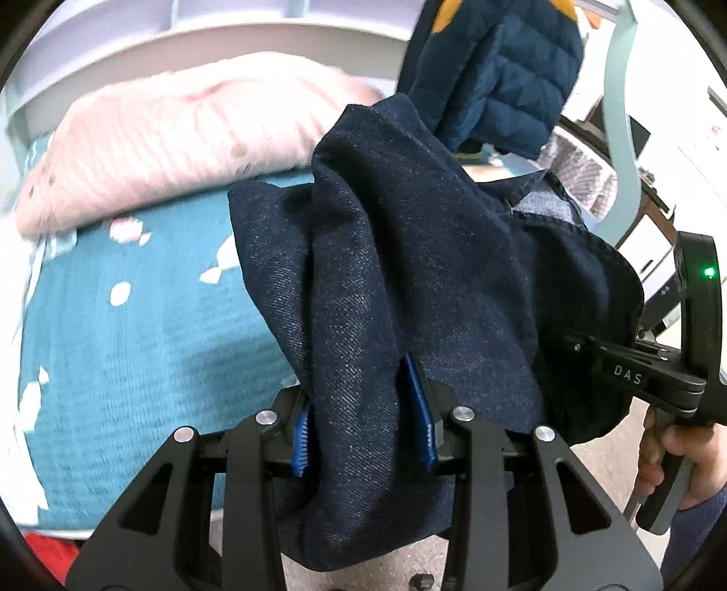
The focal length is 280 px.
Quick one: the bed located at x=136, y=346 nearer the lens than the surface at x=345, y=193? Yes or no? No.
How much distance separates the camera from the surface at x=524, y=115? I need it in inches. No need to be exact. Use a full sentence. The distance from the camera to the surface at x=524, y=115 is 22in.
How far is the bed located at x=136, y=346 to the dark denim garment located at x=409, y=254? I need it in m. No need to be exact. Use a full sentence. The distance from the bed located at x=136, y=346 to the dark denim garment located at x=409, y=254 is 0.38m.
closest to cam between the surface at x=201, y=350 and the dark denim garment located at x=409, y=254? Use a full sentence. For the surface at x=201, y=350 versus the dark denim garment located at x=409, y=254, closer to the camera is the dark denim garment located at x=409, y=254.
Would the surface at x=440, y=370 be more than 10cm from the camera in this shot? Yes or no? Yes.
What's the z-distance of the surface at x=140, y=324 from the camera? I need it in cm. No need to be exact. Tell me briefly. Measured from the camera, the surface at x=140, y=324 is 31cm away.
